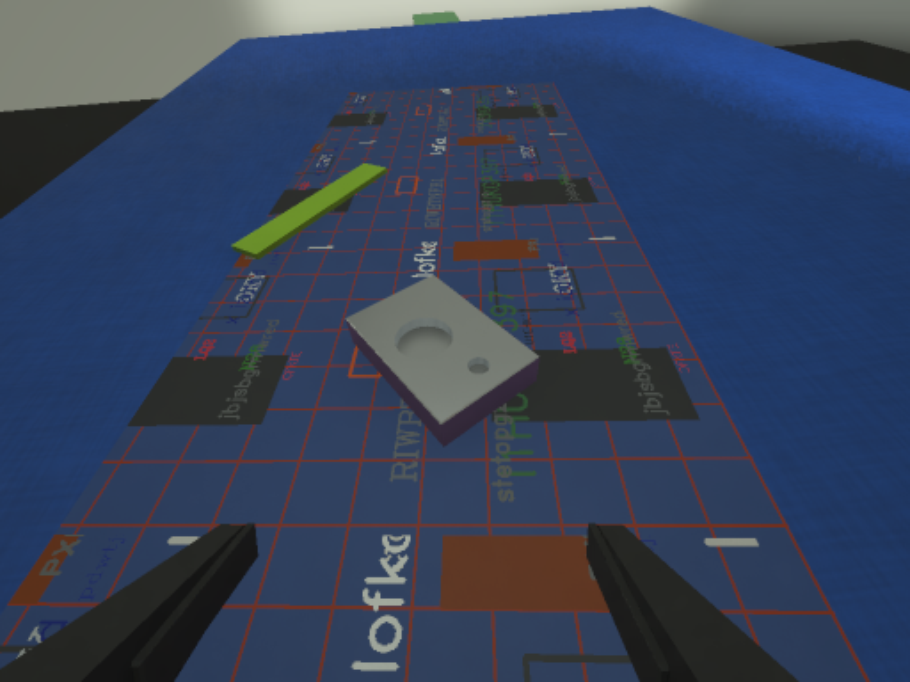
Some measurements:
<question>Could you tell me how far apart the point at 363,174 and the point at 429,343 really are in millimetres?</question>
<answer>Roughly 187 mm.</answer>
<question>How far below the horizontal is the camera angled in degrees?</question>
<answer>Roughly 46°.</answer>
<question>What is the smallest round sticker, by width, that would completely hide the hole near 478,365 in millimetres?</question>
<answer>Roughly 8 mm.</answer>
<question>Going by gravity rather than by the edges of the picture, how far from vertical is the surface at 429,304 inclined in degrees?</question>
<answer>Roughly 90°.</answer>
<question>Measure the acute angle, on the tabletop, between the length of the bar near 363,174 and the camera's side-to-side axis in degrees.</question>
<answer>Roughly 60°.</answer>
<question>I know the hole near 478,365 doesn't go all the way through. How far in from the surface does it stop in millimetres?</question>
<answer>Roughly 4 mm.</answer>
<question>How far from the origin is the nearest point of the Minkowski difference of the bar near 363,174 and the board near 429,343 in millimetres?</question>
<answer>Roughly 95 mm.</answer>
